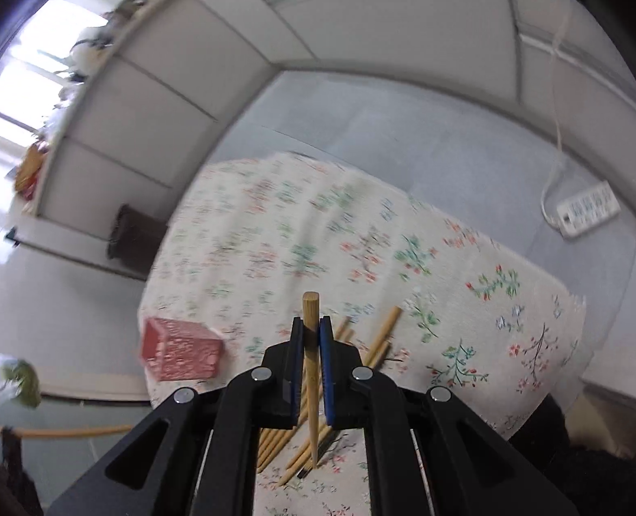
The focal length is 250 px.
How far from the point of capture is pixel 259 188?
0.363 metres

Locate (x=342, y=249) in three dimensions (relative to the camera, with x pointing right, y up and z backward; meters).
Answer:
(0.026, 0.009, -0.266)

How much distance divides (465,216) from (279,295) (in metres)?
0.401

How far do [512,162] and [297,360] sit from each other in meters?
0.600

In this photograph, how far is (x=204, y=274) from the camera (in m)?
0.378

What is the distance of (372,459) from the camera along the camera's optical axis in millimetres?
46

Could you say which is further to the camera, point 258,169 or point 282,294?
point 258,169

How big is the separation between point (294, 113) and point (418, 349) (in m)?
0.911

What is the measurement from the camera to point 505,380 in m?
0.146

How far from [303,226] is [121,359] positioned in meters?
0.766

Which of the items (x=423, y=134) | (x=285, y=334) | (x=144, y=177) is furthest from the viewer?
(x=144, y=177)

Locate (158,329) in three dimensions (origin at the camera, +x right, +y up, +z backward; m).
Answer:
(-0.201, -0.089, -0.260)

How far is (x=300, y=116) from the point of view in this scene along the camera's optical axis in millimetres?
811

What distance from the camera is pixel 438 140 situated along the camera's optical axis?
0.514 meters

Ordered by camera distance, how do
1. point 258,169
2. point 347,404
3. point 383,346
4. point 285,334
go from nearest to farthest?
point 347,404, point 383,346, point 285,334, point 258,169

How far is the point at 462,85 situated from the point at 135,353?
126.6cm

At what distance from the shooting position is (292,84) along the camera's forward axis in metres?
0.921

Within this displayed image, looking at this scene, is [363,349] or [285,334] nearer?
[363,349]

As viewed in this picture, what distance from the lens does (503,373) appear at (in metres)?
0.149

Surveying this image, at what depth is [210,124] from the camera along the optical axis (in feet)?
3.276

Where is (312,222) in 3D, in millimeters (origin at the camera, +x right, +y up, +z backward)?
(-6, 41, -290)

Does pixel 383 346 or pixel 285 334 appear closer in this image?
pixel 383 346

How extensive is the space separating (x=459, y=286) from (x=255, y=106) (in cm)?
119.8
